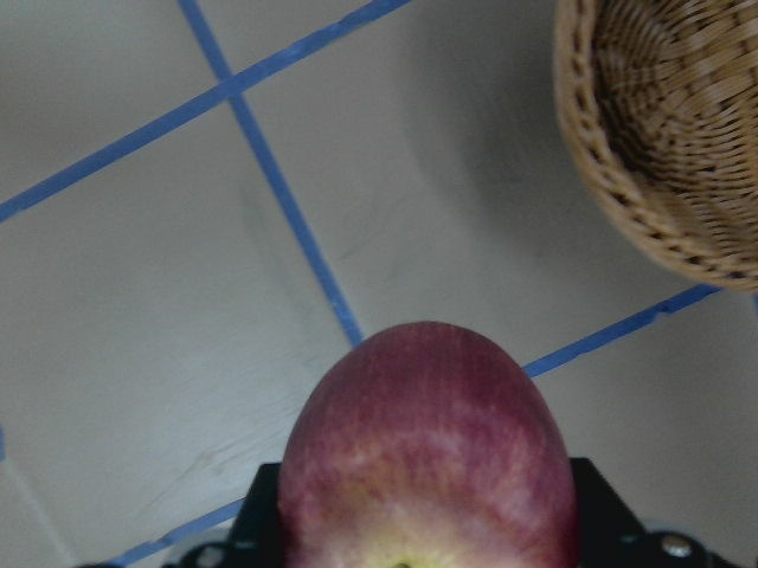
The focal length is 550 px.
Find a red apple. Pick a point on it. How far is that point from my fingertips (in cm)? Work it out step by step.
Where the fingertips would meet: at (421, 482), depth ≈ 16.0 cm
Red apple: at (429, 451), depth ≈ 11.8 cm
Forward = object depth - fingertip depth = 11.8 - 16.0 = -4.2 cm
Right of the fingertips ≈ -0.2 cm
Down from the fingertips ≈ -2.2 cm
Straight-line distance = sqrt(forward^2 + right^2 + down^2) = sqrt((-4.2)^2 + (-0.2)^2 + (-2.2)^2) = 4.7 cm
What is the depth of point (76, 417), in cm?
36.0
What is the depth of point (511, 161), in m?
0.328
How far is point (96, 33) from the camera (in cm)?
31.7
